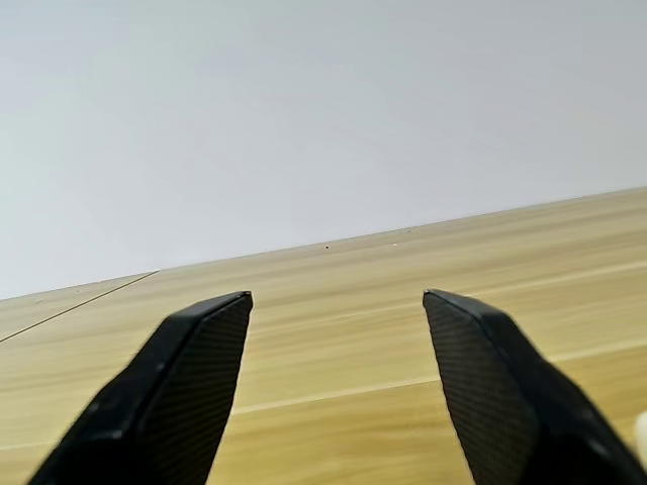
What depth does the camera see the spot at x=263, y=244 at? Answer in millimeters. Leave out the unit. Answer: 605
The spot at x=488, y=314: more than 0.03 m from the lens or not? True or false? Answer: true
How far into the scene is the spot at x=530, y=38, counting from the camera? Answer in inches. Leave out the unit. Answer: 20.0
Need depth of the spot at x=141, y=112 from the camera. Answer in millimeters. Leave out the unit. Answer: 526
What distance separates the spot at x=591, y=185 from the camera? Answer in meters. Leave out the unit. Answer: 0.581
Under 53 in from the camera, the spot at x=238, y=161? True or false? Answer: true
